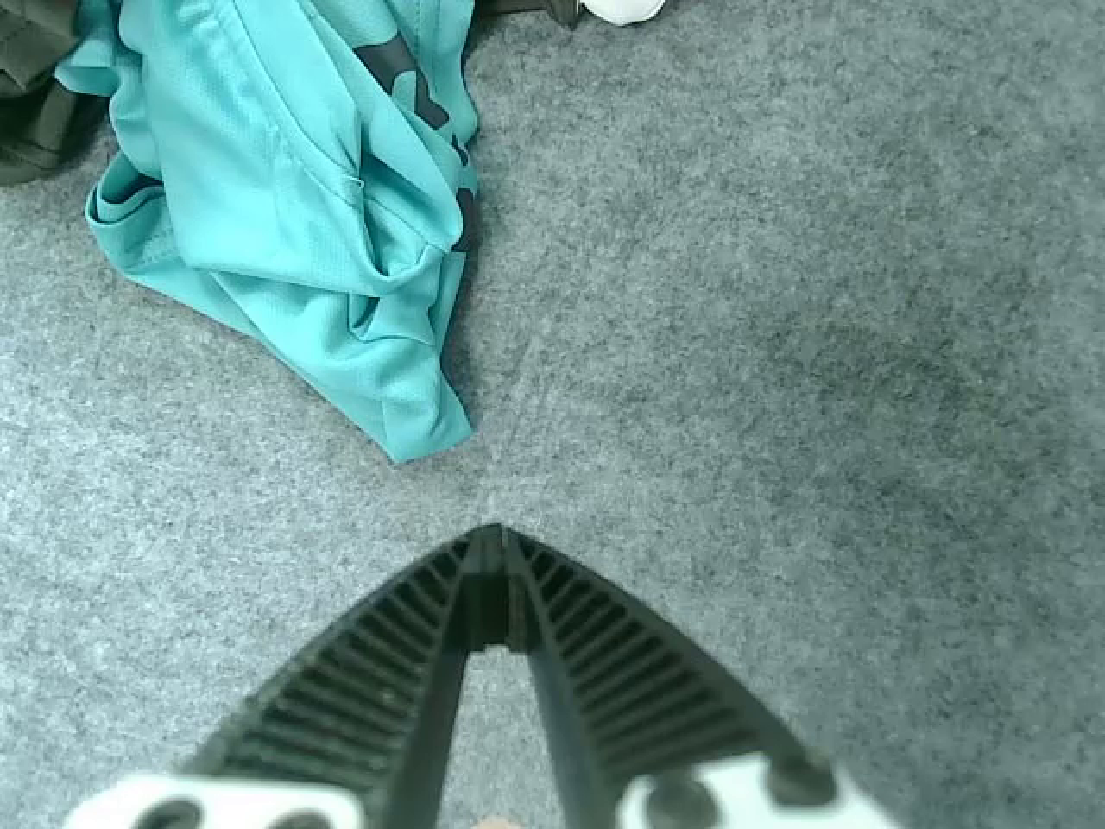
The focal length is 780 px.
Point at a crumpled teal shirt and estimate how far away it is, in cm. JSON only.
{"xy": [278, 192], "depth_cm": 23.5}
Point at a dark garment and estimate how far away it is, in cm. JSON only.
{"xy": [31, 95], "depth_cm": 25.4}
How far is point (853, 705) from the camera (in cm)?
26.8
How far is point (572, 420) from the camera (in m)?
0.270
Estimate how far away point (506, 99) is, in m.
0.270
